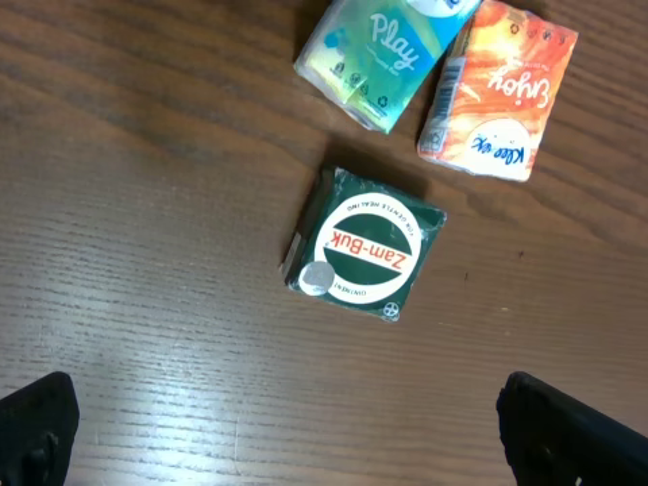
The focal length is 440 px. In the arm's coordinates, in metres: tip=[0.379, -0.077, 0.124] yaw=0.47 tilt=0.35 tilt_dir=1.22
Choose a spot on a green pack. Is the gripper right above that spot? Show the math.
Green pack: at (369, 228)
Where the gripper would land: (215, 254)
Error right in the picture ≈ 0.069 m
Error up in the picture ≈ 0.016 m
Picture right, in the arm's axes = (cos(yaw), sin(yaw)) = (cos(0.47), sin(0.47)) = (0.892, 0.453)
Picture up, in the arm's axes = (-sin(yaw), cos(yaw)) = (-0.453, 0.892)
Move = error right × picture right + error up × picture up = 0.069 × (0.892, 0.453) + 0.016 × (-0.453, 0.892) = (0.054, 0.046) m
Target = tip + move = (0.379, -0.077) + (0.054, 0.046) = (0.433, -0.031) m
Length of the move = √(0.054² + 0.046²) = 0.071 m
Lined up (within 0.02 m)? 0.071 ≥ 0.02, so no
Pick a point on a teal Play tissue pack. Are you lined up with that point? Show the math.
Teal Play tissue pack: at (381, 39)
Where the gripper would land: (215, 254)
Error right in the picture ≈ 0.067 m
Error up in the picture ≈ 0.096 m
Picture right, in the arm's axes = (cos(yaw), sin(yaw)) = (cos(0.47), sin(0.47)) = (0.892, 0.453)
Picture up, in the arm's axes = (-sin(yaw), cos(yaw)) = (-0.453, 0.892)
Move = error right × picture right + error up × picture up = 0.067 × (0.892, 0.453) + 0.096 × (-0.453, 0.892) = (0.016, 0.116) m
Target = tip + move = (0.379, -0.077) + (0.016, 0.116) = (0.395, 0.039) m
Length of the move = √(0.016² + 0.116²) = 0.117 m
Lined up (within 0.02 m)? 0.117 ≥ 0.02, so no
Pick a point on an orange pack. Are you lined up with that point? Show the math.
Orange pack: at (506, 61)
Where the gripper would land: (215, 254)
Error right in the picture ≈ 0.132 m
Error up in the picture ≈ 0.092 m
Picture right, in the arm's axes = (cos(yaw), sin(yaw)) = (cos(0.47), sin(0.47)) = (0.892, 0.453)
Picture up, in the arm's axes = (-sin(yaw), cos(yaw)) = (-0.453, 0.892)
Move = error right × picture right + error up × picture up = 0.132 × (0.892, 0.453) + 0.092 × (-0.453, 0.892) = (0.076, 0.142) m
Target = tip + move = (0.379, -0.077) + (0.076, 0.142) = (0.455, 0.065) m
Length of the move = √(0.076² + 0.142²) = 0.161 m
Lined up (within 0.02 m)? 0.161 ≥ 0.02, so no
